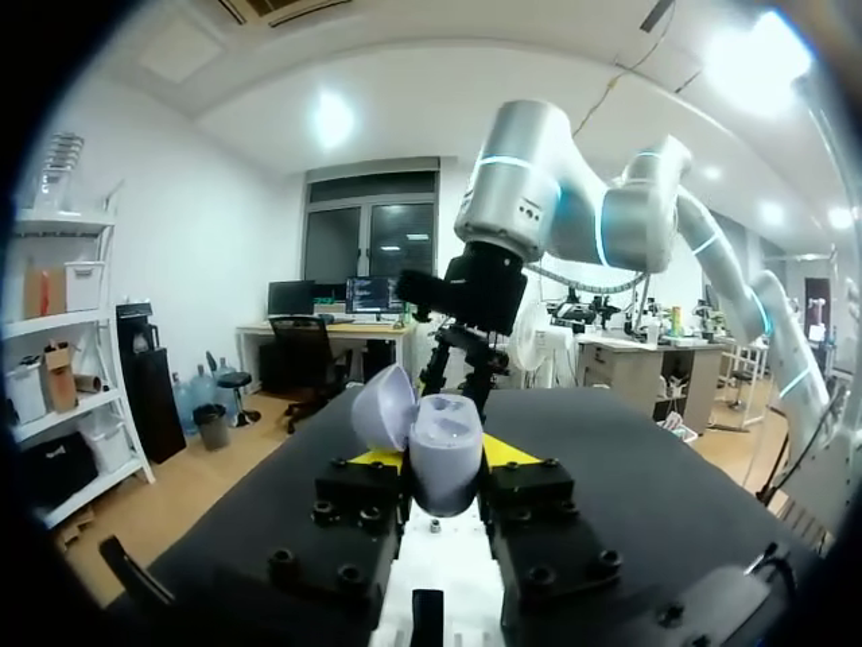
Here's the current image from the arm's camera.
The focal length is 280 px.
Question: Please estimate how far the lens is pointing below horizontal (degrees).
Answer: 5

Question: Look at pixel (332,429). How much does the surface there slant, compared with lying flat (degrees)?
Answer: 0

